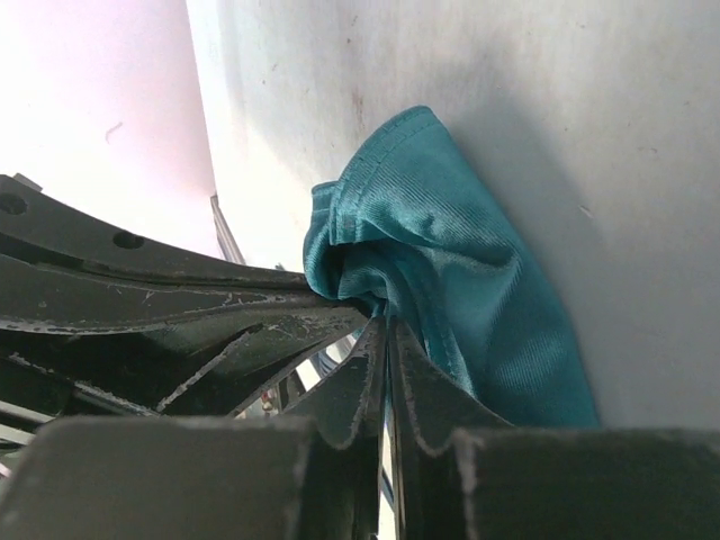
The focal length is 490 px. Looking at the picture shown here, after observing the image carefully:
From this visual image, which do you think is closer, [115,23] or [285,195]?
[285,195]

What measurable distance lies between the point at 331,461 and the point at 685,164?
2.91 inches

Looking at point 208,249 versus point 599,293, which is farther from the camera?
point 208,249

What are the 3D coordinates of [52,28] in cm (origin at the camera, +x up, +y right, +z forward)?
(28.9, -36.7, 60.0)

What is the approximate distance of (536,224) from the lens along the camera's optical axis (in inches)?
4.42

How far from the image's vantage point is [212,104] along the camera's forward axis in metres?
0.559

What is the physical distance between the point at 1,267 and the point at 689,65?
170 mm

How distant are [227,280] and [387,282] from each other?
0.056m

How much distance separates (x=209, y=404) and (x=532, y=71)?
14.8cm

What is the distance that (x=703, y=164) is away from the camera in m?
0.073

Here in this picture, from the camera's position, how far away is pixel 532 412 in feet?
0.357

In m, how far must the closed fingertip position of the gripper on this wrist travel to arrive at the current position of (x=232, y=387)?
0.066

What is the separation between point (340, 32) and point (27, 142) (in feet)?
2.071

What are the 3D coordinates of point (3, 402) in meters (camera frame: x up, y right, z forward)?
(-0.037, -0.100, 0.142)

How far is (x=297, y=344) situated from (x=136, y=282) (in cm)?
5.5

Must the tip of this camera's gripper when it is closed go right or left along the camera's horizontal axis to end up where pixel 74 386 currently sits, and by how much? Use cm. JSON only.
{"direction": "left", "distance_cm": 9.7}

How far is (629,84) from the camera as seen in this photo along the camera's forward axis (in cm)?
8.2

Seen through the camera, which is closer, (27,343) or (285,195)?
(27,343)

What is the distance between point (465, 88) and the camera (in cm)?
12.6

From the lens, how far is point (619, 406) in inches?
3.94

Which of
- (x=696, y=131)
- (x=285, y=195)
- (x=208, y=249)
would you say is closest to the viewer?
(x=696, y=131)

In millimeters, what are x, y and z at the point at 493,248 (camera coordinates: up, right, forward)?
(5, 31, 110)

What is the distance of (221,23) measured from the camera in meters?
0.410

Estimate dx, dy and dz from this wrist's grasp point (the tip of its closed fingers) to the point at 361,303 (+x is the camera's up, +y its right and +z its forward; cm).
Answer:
(0.6, -0.8, 1.2)

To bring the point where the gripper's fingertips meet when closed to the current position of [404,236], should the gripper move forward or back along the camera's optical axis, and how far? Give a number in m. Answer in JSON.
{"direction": "back", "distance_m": 0.025}

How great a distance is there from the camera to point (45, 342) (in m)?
0.149

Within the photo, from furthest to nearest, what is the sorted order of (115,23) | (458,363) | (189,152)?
(189,152) → (115,23) → (458,363)
